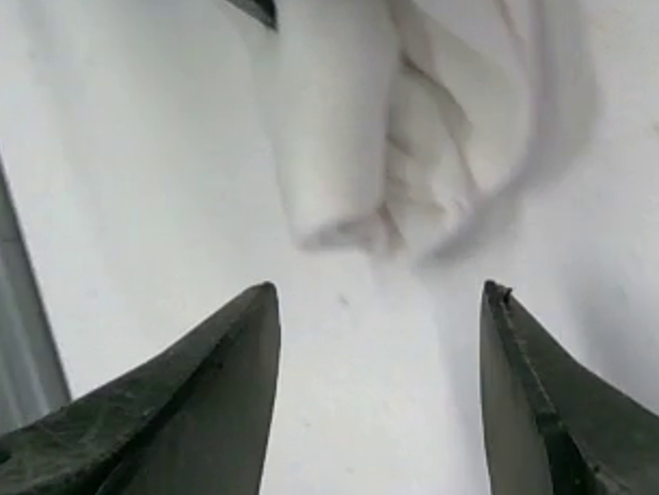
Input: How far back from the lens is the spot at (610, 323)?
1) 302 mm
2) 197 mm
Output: 2)
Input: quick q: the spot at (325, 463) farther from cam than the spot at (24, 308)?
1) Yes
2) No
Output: 2)
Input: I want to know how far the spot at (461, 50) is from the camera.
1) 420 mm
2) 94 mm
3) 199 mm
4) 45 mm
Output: 3)
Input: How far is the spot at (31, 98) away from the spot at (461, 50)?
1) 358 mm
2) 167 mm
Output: 2)
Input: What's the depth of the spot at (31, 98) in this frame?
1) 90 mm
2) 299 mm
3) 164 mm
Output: 2)
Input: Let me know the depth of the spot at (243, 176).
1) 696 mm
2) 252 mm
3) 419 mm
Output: 2)
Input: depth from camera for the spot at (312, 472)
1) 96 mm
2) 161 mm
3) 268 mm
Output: 3)
